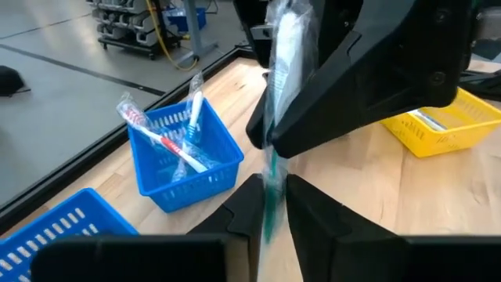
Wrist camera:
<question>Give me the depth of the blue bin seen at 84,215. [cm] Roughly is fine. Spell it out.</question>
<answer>Twenty-six centimetres.</answer>
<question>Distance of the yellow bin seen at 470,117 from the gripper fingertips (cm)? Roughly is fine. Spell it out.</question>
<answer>Thirty-nine centimetres.</answer>
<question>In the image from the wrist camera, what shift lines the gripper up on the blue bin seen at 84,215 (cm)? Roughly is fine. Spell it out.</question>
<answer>Left by eighteen centimetres and down by ten centimetres.</answer>
